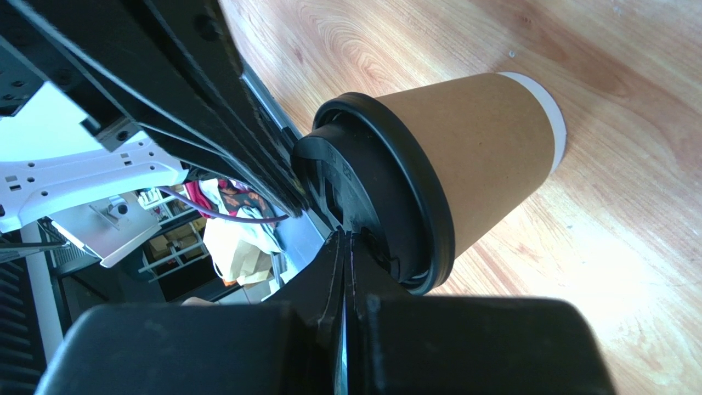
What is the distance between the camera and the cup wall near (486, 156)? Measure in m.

0.130 metres, roughly.

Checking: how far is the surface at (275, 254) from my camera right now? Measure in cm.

Somewhere near 97.9 centimetres.

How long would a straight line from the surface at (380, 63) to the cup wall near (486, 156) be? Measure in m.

About 0.152 metres.

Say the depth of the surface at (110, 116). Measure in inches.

Looks like 6.4 inches.

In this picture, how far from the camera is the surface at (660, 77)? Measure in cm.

Depth: 12.3 centimetres.

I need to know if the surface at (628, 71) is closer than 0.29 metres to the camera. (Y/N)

Y.

